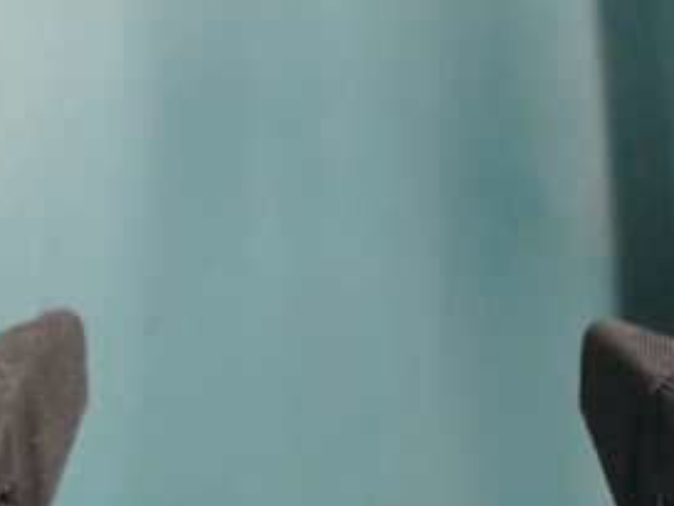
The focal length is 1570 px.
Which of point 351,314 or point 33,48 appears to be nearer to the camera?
point 351,314

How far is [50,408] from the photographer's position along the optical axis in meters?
0.152

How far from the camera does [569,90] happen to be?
0.320m

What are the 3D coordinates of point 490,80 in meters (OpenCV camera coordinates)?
(0.031, -0.035, 0.319)

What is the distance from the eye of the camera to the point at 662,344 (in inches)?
5.84

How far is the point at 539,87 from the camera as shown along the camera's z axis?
319mm

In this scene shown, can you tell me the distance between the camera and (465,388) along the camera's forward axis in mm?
282

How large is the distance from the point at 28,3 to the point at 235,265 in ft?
0.243

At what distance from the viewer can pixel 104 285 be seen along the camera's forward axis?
0.286 m

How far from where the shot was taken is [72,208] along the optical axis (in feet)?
0.964

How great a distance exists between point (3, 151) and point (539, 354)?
108 mm

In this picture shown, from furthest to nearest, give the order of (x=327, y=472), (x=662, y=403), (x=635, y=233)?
1. (x=635, y=233)
2. (x=327, y=472)
3. (x=662, y=403)

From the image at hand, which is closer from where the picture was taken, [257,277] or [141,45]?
[257,277]

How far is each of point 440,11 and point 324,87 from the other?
32mm

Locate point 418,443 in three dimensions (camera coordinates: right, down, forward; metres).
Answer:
(0.014, 0.033, 0.275)

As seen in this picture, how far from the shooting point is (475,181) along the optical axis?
0.306m

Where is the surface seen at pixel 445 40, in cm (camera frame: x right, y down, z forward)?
(2.2, -4.3, 32.3)

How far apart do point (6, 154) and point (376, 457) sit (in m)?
0.092

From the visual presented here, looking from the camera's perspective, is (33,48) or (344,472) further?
(33,48)

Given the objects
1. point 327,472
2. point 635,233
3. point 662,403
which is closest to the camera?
point 662,403

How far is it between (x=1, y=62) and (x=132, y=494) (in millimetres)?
96

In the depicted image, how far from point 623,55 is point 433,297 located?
7.3 centimetres

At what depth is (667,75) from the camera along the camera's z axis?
0.324m
